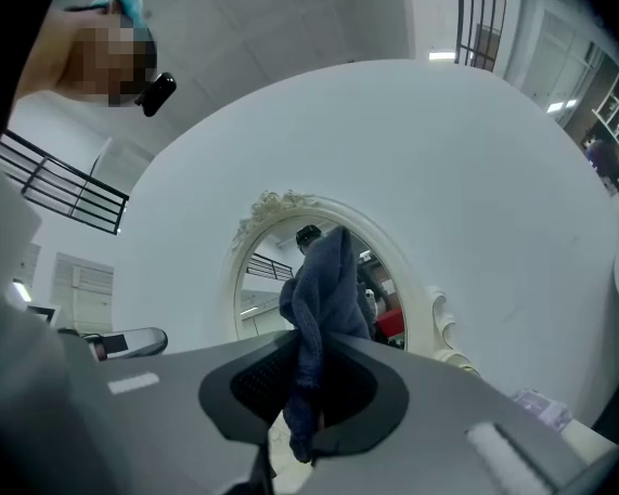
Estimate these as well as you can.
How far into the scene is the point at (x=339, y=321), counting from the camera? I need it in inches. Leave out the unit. 3.9
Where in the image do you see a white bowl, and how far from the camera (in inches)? White bowl not found.
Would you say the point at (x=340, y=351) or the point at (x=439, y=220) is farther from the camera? point at (x=439, y=220)
